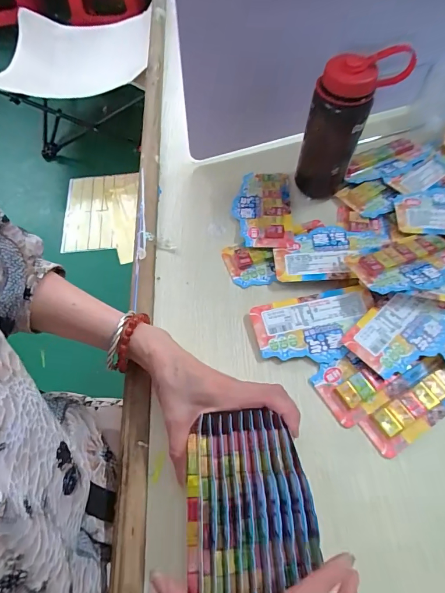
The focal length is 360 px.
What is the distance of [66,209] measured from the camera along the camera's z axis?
1.390 m

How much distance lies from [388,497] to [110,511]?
0.873ft

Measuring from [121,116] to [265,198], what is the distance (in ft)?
3.369

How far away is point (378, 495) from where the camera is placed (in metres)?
0.352

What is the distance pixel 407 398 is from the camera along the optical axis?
377 mm

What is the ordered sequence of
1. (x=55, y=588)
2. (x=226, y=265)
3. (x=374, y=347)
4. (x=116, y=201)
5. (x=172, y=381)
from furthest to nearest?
(x=116, y=201)
(x=226, y=265)
(x=374, y=347)
(x=172, y=381)
(x=55, y=588)

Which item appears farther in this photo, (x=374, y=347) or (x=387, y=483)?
(x=374, y=347)

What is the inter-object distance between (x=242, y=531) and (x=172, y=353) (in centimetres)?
15.9

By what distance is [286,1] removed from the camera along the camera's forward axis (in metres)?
0.321

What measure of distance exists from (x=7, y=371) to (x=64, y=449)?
7.5 centimetres

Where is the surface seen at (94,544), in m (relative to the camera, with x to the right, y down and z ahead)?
(-0.114, 0.220, 0.324)

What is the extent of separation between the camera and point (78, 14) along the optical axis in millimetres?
2130

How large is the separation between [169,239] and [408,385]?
0.330 meters

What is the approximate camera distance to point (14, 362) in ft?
0.828

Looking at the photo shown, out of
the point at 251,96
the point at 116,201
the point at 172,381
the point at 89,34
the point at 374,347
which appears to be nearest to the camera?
the point at 172,381

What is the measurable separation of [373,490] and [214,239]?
1.092 ft

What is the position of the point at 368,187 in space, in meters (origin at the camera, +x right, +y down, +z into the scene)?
(0.200, -0.148, 0.498)

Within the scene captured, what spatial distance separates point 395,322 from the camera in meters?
0.404

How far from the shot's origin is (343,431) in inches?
14.64

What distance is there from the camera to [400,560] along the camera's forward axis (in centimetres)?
33.2

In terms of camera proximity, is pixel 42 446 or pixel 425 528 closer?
pixel 42 446

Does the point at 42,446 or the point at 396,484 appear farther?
the point at 396,484

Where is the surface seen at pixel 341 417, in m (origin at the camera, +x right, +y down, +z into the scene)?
(0.122, 0.124, 0.375)
